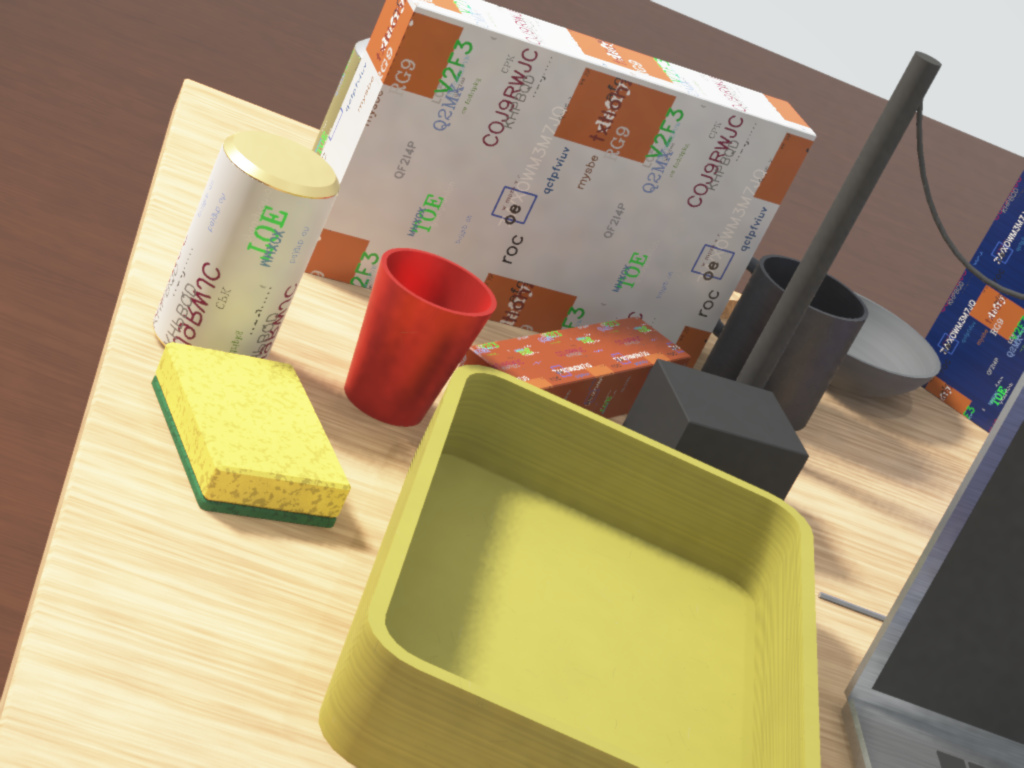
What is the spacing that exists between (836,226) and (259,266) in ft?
1.24

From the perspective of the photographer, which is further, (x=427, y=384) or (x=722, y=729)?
(x=427, y=384)

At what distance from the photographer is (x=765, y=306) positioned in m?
1.36

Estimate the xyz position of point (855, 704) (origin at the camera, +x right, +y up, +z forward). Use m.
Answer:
(0.181, -0.169, 1.091)

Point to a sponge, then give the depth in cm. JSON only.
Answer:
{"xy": [249, 437], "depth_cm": 103.3}

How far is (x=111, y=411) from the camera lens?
3.455 feet

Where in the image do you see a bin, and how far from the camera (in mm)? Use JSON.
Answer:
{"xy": [576, 603], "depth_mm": 1078}

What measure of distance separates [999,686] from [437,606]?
309mm

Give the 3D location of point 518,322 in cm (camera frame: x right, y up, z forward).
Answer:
(0.4, 4.0, 135.1)

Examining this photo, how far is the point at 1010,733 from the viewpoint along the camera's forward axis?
1.11 meters

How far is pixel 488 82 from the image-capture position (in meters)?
1.25

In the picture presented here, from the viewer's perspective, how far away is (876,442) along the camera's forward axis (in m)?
1.44

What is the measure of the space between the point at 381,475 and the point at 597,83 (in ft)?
1.01

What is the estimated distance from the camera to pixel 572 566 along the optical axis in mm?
1109

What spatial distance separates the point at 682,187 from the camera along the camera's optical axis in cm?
132.8

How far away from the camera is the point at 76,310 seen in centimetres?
290.0

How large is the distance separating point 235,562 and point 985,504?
1.247 ft

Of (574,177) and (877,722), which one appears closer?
(877,722)

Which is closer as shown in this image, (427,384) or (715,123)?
(427,384)
